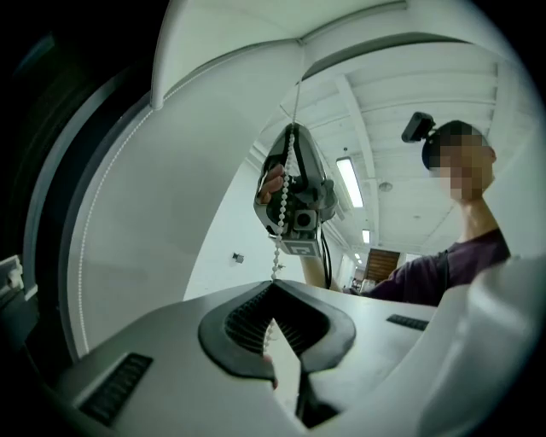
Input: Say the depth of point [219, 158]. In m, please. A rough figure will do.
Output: 0.25
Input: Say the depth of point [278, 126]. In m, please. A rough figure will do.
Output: 1.52
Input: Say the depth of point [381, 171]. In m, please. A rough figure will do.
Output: 1.51
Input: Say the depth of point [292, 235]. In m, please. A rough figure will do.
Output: 0.18
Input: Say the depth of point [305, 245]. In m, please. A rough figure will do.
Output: 0.18
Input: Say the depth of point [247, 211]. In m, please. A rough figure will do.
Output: 1.94
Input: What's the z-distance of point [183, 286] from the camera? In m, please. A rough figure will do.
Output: 0.22
